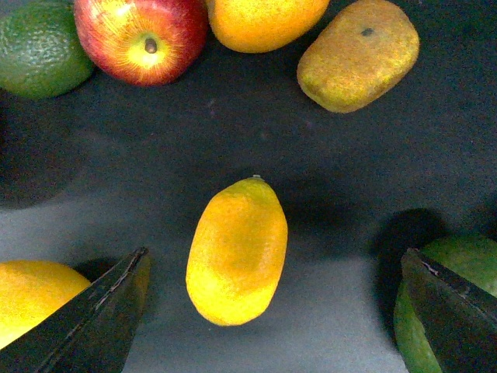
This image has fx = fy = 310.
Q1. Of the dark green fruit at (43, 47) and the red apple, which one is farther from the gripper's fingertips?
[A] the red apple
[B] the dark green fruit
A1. B

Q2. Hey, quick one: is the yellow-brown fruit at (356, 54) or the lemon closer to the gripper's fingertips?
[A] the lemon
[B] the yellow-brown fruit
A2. A

